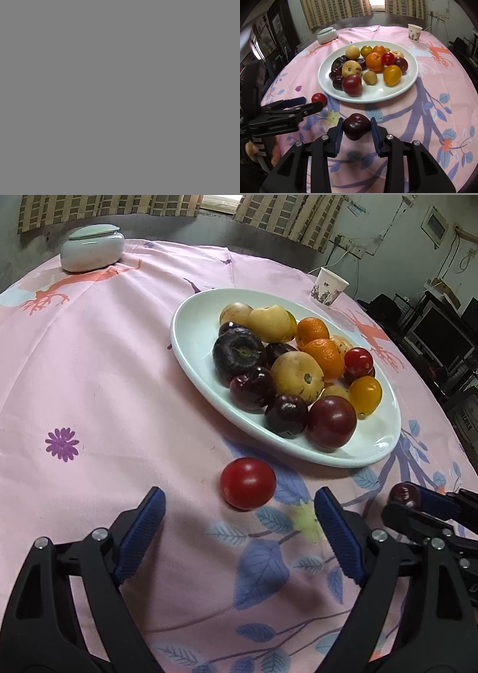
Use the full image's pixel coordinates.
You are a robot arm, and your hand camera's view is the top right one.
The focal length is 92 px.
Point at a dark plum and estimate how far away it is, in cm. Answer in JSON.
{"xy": [357, 126], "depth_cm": 10.3}
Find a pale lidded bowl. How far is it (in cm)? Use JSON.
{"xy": [327, 35], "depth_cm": 43.5}
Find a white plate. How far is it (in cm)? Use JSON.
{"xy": [411, 82], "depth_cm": 14.3}
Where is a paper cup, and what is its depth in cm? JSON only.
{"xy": [414, 32], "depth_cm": 27.6}
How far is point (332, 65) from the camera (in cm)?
22.6
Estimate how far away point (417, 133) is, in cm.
12.2
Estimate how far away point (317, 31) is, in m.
1.038
